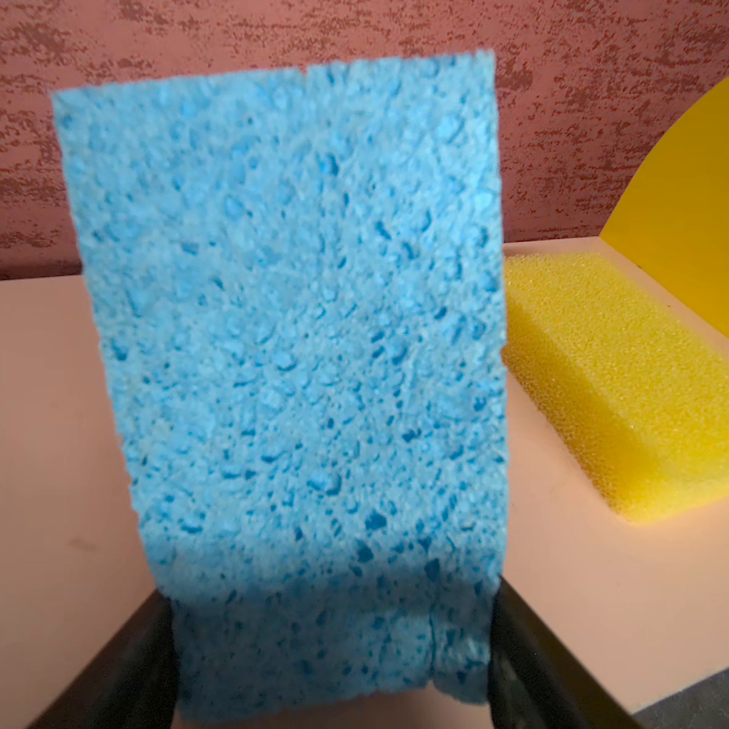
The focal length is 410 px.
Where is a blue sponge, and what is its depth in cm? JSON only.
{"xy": [285, 203], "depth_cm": 6.4}
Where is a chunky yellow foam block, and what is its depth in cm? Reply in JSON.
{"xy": [674, 431], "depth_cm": 13.2}
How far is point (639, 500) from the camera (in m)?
0.13
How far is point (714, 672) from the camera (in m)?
0.11
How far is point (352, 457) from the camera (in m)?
0.07
